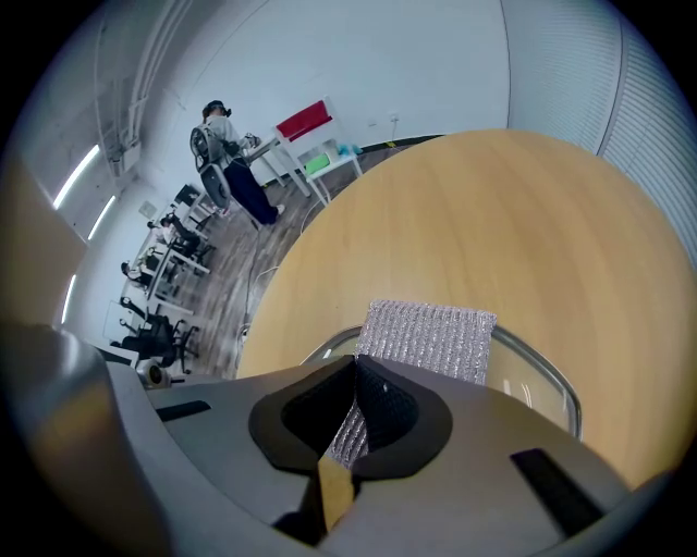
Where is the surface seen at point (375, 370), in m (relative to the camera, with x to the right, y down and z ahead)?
(0.011, 0.050, 0.083)

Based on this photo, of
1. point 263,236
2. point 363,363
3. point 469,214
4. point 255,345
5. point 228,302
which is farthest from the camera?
point 263,236

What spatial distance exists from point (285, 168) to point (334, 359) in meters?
2.010

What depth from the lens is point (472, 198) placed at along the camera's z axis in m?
0.169

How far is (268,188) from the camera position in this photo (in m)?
2.467

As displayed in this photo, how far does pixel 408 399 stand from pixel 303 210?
74.23 inches

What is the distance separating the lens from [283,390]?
0.198ft

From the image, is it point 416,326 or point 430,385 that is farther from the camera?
point 416,326

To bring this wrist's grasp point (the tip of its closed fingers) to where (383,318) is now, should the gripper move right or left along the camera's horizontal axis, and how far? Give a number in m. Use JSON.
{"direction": "right", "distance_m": 0.028}

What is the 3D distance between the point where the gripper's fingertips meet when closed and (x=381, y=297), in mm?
71

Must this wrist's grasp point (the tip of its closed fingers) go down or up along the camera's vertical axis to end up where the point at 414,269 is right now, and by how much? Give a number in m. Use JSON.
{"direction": "up", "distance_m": 0.062}

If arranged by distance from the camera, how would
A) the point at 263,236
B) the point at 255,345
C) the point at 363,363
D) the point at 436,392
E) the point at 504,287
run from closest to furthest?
the point at 436,392, the point at 363,363, the point at 504,287, the point at 255,345, the point at 263,236

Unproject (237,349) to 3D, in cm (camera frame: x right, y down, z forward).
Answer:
(-104.0, 63.4, 120.7)

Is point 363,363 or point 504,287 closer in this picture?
point 363,363

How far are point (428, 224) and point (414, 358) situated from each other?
0.474 ft

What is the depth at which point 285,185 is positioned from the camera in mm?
2200

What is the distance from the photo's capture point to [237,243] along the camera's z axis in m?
2.024

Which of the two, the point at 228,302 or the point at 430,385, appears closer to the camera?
the point at 430,385

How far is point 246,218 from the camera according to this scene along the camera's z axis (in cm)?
228.6

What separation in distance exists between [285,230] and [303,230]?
26.6 cm

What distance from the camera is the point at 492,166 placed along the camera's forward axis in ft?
0.578

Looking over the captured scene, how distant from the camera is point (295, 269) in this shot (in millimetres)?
224

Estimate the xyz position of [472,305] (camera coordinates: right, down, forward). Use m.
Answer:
(0.101, 0.023, 0.125)

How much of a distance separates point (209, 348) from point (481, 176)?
234.7 cm

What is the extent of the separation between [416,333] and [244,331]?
63.25 inches

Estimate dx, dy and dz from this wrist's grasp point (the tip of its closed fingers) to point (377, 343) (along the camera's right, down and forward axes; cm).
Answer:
(2.3, -0.6, 0.7)

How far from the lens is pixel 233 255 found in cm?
193.5
